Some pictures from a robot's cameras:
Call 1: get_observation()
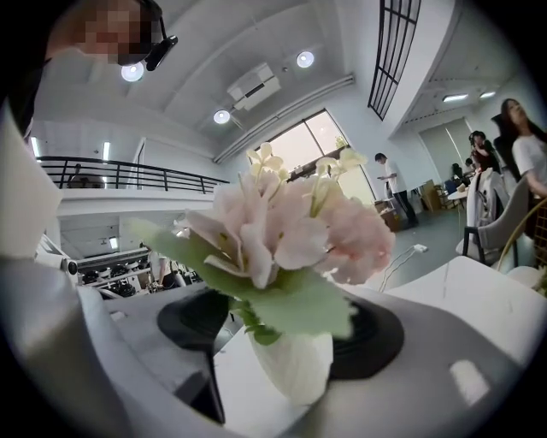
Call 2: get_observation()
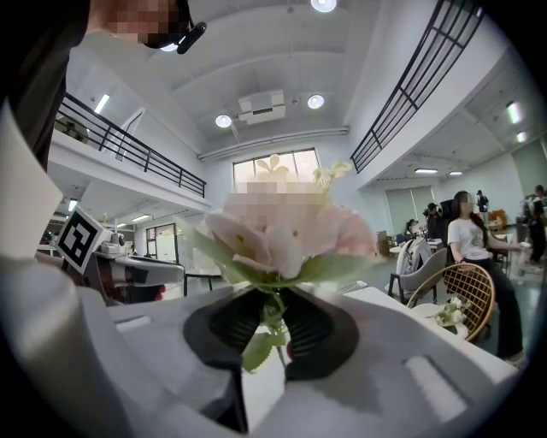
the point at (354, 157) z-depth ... 14.2 feet
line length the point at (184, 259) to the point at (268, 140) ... 19.5 feet
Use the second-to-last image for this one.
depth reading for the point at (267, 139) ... 15.6 feet
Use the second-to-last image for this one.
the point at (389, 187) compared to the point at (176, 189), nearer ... the point at (389, 187)
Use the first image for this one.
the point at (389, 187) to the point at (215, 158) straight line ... 21.0 feet
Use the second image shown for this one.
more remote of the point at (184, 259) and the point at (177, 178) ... the point at (184, 259)
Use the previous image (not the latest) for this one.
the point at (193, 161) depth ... 13.9 feet
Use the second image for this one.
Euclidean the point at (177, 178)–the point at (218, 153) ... 6.7 feet
